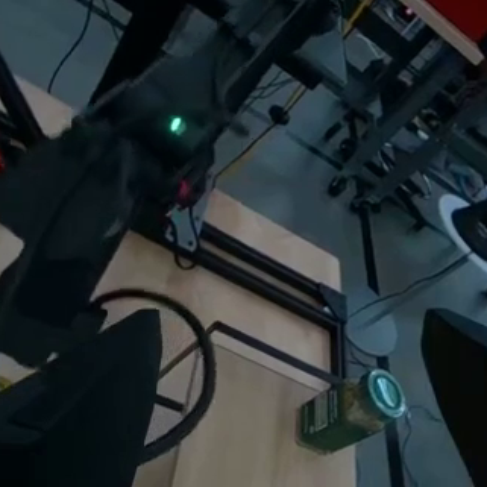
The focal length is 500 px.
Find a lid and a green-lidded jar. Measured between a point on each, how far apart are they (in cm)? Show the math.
Lid: pixel (384, 387), depth ≈ 43.5 cm
Green-lidded jar: pixel (348, 414), depth ≈ 43.8 cm
Offset in the image plane ≈ 4.0 cm
Depth offset = 43.8 - 43.5 = 0.3 cm
Distance = sqrt(offset in the image plane^2 + depth offset^2) = sqrt(4.0^2 + 0.3^2) = 4.0 cm
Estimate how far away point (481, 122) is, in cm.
247.4
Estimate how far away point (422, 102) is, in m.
2.462
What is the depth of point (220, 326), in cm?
47.8
